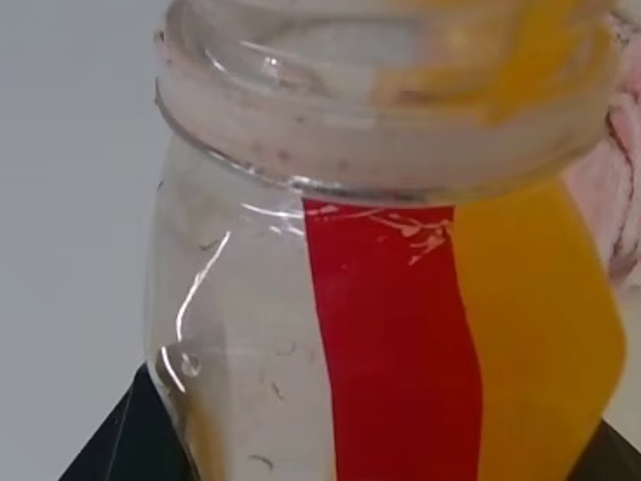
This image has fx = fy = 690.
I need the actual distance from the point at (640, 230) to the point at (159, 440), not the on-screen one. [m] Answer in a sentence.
The estimated distance from the point at (159, 440) to the point at (640, 230) is 0.326m.

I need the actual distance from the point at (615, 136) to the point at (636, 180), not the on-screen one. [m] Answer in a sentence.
The estimated distance from the point at (636, 180) to the point at (615, 136) is 0.030m.

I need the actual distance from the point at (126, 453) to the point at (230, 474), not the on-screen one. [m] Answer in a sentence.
The estimated distance from the point at (230, 474) to the point at (126, 453) is 0.011m.

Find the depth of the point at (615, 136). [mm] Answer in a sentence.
The estimated depth of the point at (615, 136) from the camera is 364mm.

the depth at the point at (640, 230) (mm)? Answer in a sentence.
From where the picture was taken, the point at (640, 230) is about 345mm away.

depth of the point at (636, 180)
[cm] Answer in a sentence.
The point at (636, 180) has a depth from the camera of 34.5cm.

